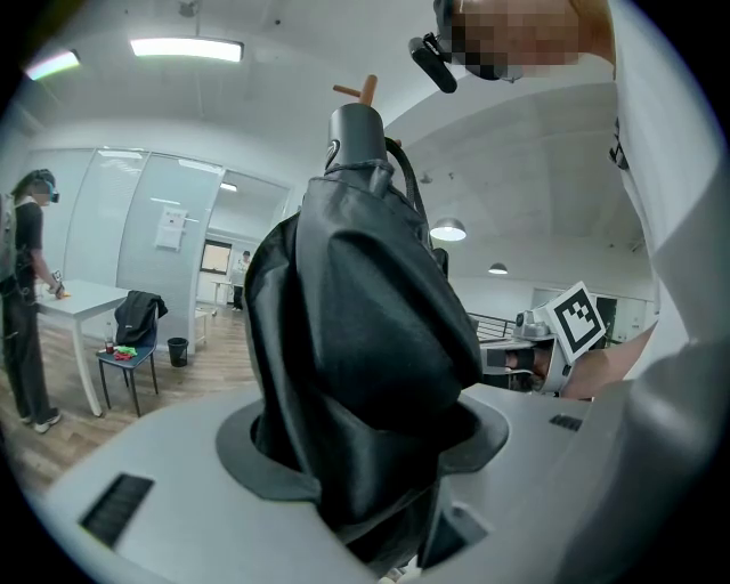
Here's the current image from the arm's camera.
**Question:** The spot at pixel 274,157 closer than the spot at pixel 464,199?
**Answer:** Yes.

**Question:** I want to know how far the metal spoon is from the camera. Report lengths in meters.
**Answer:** No metal spoon in view, so I can't say.

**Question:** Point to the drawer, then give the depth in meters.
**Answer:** I can't find the drawer in this picture.

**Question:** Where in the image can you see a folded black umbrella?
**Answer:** 363,332

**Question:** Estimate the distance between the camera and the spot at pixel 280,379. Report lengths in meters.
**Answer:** About 0.06 m.

